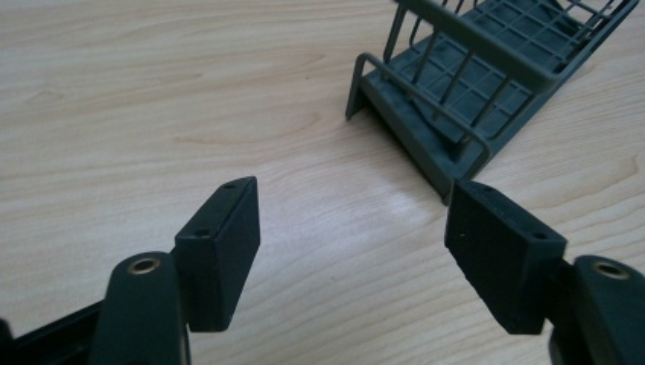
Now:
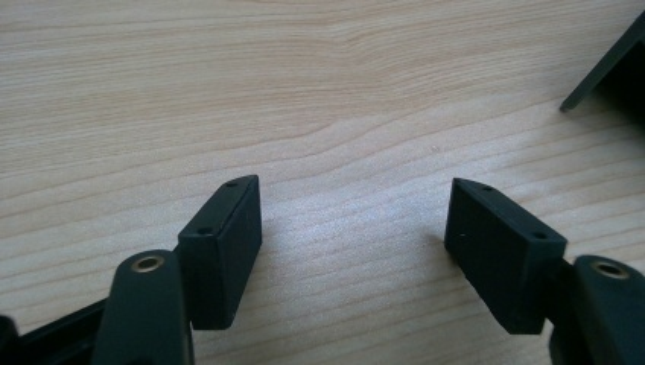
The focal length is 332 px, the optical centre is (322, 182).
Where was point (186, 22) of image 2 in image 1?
[142, 165]
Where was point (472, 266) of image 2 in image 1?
on the gripper
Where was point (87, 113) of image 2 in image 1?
[65, 262]
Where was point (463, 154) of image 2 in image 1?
[352, 281]
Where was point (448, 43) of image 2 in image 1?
[348, 180]
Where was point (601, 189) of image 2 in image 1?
[439, 302]
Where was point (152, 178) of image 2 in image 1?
hidden
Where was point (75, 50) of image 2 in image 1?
[48, 198]
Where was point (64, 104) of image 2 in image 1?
[44, 254]
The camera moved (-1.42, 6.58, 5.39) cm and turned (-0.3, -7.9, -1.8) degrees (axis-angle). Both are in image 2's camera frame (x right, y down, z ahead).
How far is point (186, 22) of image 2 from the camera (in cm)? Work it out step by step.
Same point in image 1: (142, 165)
Lens distortion: small
Corrected for the turn = (142, 165) rotated by (0.3, 7.9, 1.8) degrees = (198, 160)
Disparity in y = 160 - 22 = 138 px
Pixels from centre = 160 - 182 = -22 px
Depth = (focal length * move down - pixels from centre * move ahead) / disparity = (332 * 6.58 - (-22) * 5.39) / 138 = (2184.56 - (-118.58)) / 138 = 2303.14 / 138 = 16.7 cm
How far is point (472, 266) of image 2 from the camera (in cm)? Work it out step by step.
Same point in image 1: it moves with the camera, so can't triangulate
Depth by eye ≈ 8.3 cm
